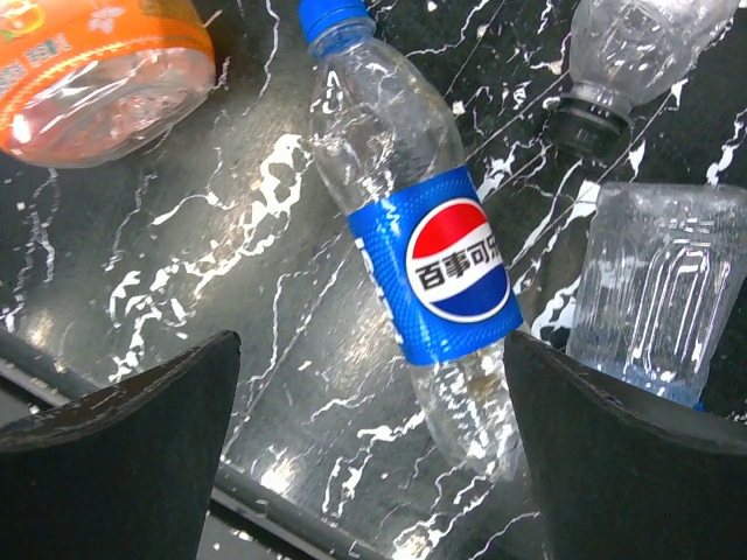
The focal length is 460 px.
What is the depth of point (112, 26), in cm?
16.9
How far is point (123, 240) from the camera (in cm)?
26.6
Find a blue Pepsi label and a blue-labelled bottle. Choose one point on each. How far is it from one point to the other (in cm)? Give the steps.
Blue Pepsi label: at (426, 244), depth: about 19.2 cm
Blue-labelled bottle: at (388, 148), depth: about 18.7 cm
Gap in the image plane: about 4.2 cm
Depth gap = 19.2 - 18.7 = 0.5 cm
Distance = sqrt(gap in the image plane^2 + depth gap^2) = sqrt(4.2^2 + 0.5^2) = 4.2 cm
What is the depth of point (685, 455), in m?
0.06
